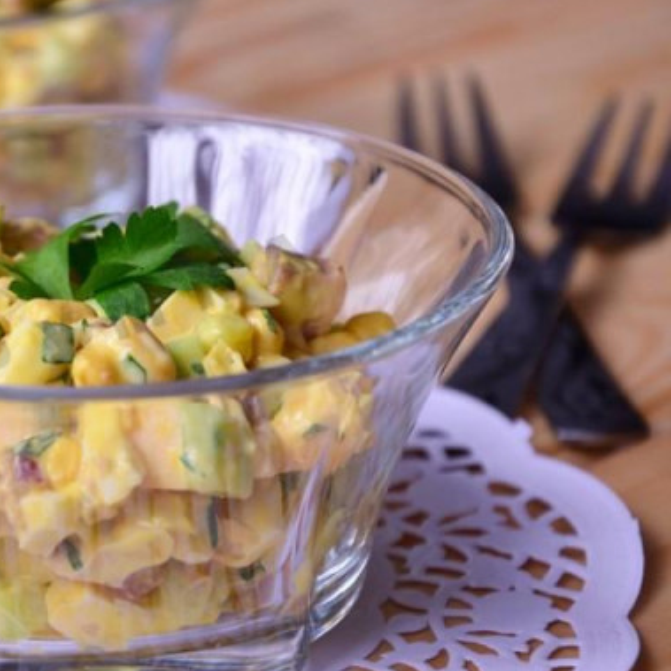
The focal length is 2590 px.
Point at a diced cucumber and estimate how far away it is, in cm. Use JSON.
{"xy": [215, 452], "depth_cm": 35.3}
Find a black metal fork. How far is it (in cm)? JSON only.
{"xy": [523, 289], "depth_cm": 52.6}
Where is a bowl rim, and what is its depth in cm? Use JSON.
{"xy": [80, 395], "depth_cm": 34.7}
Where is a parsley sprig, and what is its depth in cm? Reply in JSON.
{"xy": [126, 261], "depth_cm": 40.1}
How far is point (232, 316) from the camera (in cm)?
38.3
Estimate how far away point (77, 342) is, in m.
0.373
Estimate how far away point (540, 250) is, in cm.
55.5
